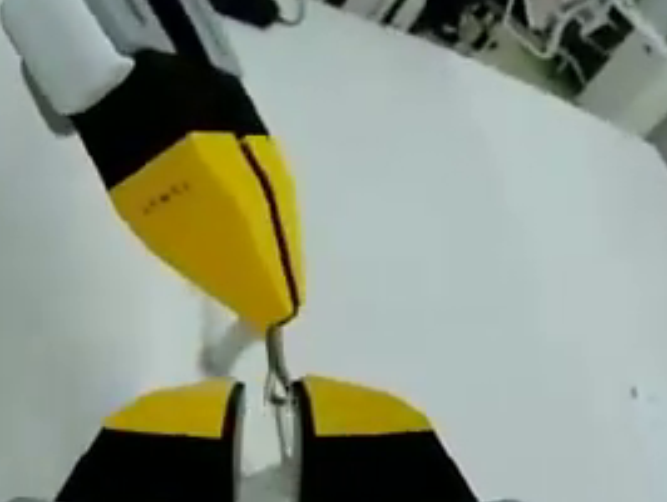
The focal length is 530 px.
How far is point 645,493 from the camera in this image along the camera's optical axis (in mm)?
364

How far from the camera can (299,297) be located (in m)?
0.13

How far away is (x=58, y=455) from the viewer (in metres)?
0.20

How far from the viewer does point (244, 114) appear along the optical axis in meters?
0.14

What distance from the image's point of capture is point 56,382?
0.21 metres

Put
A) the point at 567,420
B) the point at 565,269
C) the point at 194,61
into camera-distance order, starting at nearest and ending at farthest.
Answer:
the point at 194,61 → the point at 567,420 → the point at 565,269

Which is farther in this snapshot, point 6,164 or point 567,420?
point 567,420

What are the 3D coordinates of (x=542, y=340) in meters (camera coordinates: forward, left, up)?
(0.405, -0.169, -0.077)

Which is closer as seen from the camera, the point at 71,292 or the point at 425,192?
the point at 71,292

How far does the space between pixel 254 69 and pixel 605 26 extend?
11.980 feet

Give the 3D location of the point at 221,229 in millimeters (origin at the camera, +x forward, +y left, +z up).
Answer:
(110, 23, 4)

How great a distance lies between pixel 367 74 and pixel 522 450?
0.38 meters

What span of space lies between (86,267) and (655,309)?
1.946 feet

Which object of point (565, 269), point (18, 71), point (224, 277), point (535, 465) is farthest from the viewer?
point (565, 269)

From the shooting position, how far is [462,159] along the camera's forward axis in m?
0.51

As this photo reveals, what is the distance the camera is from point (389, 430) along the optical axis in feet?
0.30

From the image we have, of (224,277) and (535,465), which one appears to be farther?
(535,465)

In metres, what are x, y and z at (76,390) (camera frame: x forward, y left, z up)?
(0.216, 0.112, -0.068)

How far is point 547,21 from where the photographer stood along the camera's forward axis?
2070mm

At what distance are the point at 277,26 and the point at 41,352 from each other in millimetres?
389

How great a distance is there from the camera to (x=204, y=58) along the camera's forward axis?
0.446ft

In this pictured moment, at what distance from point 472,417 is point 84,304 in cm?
24.1

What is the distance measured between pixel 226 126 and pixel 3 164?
0.650ft
